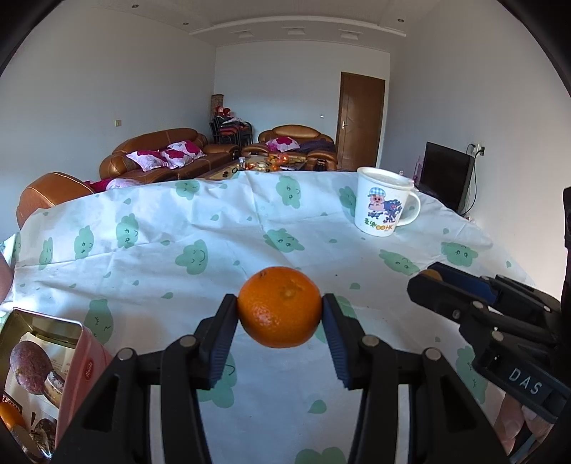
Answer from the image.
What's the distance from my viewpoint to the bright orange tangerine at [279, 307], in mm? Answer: approx. 101 mm
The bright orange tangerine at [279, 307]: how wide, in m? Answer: approx. 0.044 m
